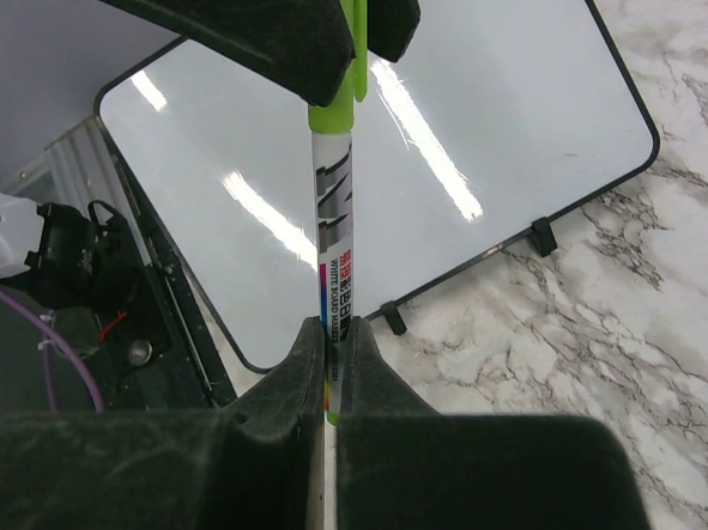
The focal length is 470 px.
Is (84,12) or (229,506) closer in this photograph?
(229,506)

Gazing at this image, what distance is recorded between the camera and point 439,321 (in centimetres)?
43.6

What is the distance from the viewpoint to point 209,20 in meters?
0.087

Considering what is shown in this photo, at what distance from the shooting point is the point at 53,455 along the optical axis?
3.3cm

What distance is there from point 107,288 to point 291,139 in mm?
265

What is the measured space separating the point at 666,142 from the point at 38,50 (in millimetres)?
710

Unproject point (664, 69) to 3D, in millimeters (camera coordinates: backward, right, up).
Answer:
(-453, 306, 192)

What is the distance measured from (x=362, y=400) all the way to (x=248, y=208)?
359mm

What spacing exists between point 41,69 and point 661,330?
29.45 inches

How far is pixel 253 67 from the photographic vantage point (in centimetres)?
9.0

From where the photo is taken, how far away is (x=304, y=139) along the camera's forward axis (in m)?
0.410

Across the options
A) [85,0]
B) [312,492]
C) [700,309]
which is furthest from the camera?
[85,0]

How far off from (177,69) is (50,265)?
0.684ft

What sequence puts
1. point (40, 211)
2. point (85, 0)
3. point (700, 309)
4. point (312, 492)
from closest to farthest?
point (312, 492) → point (700, 309) → point (40, 211) → point (85, 0)

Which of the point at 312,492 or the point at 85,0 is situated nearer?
the point at 312,492

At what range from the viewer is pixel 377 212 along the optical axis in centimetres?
41.6

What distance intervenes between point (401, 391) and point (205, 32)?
0.077 meters

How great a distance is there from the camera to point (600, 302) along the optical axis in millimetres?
400

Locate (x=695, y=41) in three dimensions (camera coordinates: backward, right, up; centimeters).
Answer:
(-45.3, 33.6, 22.1)

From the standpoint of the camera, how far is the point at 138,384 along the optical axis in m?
0.506

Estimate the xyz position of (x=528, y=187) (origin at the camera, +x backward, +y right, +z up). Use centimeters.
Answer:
(-40.5, 15.2, 6.7)

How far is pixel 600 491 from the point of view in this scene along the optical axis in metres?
0.031

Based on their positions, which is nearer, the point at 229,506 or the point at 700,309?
the point at 229,506
